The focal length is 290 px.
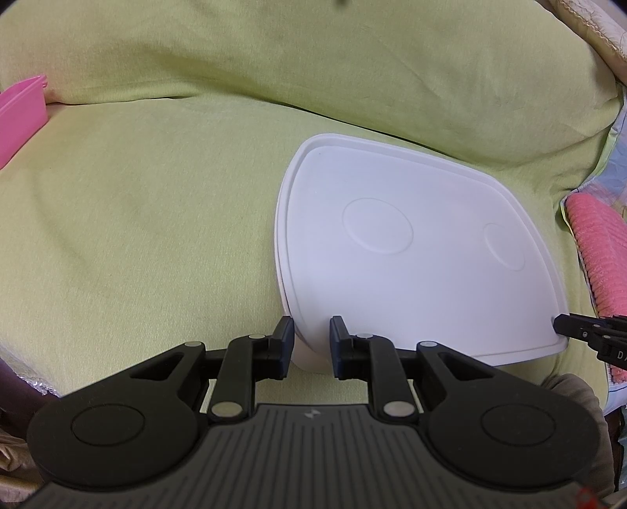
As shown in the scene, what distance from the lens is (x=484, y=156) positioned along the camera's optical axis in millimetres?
547

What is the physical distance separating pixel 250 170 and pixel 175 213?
13.2 cm

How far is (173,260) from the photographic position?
0.30 m

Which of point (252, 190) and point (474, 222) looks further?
point (252, 190)

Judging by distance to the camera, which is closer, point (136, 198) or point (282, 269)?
point (282, 269)

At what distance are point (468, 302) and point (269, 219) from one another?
257 mm

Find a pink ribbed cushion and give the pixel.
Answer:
(600,251)

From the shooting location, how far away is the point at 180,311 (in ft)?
0.89

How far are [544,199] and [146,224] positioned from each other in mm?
868

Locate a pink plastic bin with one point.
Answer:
(20, 118)

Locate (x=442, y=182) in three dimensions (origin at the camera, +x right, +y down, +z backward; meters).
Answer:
(0.127, -0.074, -0.268)

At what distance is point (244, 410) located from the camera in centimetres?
6.0

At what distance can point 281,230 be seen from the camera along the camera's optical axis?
0.602 feet

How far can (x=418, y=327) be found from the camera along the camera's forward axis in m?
0.17

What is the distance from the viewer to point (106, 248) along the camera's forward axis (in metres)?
0.29

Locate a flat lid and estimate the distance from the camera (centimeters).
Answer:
(396, 251), 20.1 centimeters

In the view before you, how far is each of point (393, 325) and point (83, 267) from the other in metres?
0.34

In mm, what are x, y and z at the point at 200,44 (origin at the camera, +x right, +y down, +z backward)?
(-216, -402, -416)

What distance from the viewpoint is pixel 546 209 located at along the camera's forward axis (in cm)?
57.6

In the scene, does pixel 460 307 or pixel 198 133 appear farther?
pixel 198 133
